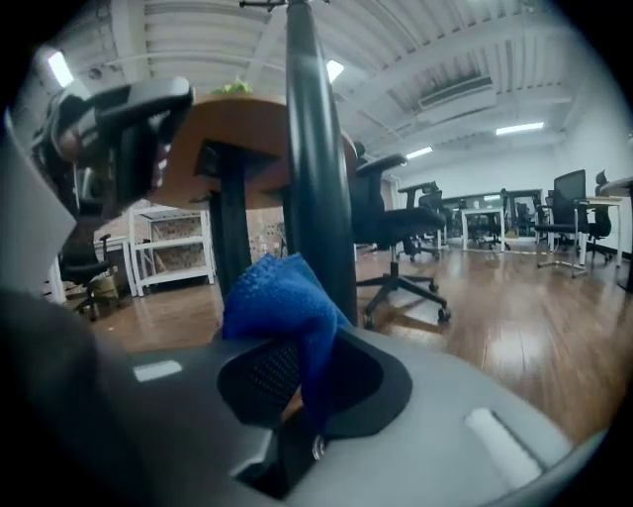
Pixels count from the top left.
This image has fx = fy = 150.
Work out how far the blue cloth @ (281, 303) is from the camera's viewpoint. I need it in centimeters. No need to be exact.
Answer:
7 cm
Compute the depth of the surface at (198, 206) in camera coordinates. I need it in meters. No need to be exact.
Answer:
0.74 m
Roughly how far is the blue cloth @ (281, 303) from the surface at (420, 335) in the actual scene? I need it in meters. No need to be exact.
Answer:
0.72 m
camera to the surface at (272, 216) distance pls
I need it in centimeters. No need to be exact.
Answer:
272 cm
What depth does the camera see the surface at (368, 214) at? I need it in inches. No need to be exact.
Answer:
27 in
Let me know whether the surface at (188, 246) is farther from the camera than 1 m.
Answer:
yes
